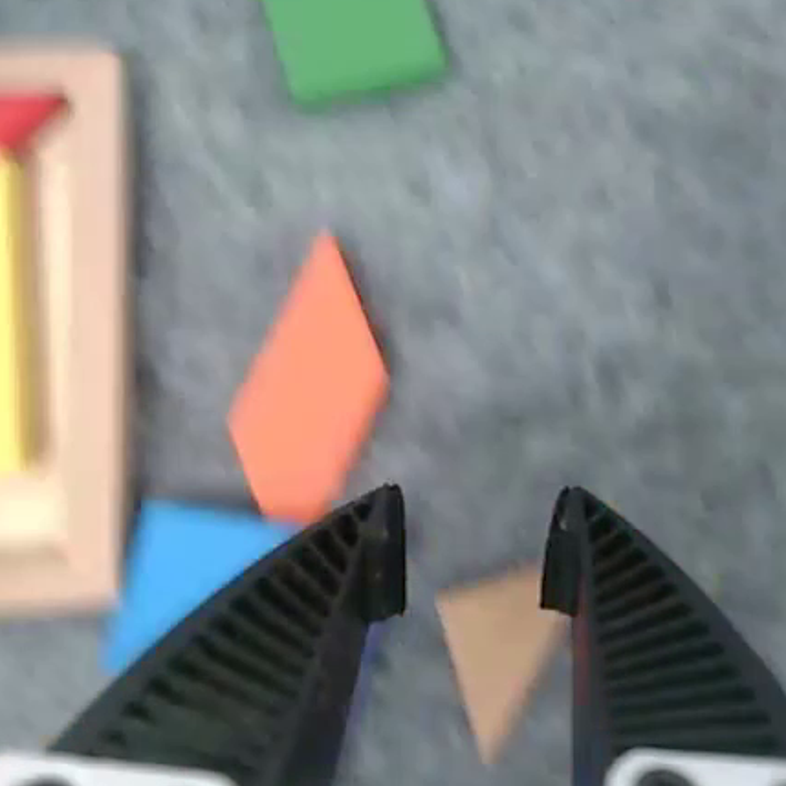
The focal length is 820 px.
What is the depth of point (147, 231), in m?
0.18
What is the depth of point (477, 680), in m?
0.17
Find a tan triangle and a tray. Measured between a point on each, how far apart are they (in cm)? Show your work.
Tan triangle: at (493, 655), depth ≈ 17.0 cm
Tray: at (90, 310), depth ≈ 17.3 cm
Difference in the image plane ≈ 11.0 cm
Depth difference = 17.3 - 17.0 = 0.3 cm
Distance = sqrt(difference in the image plane^2 + depth difference^2) = sqrt(11.0^2 + 0.3^2) = 11.0 cm
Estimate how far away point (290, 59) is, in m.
0.18
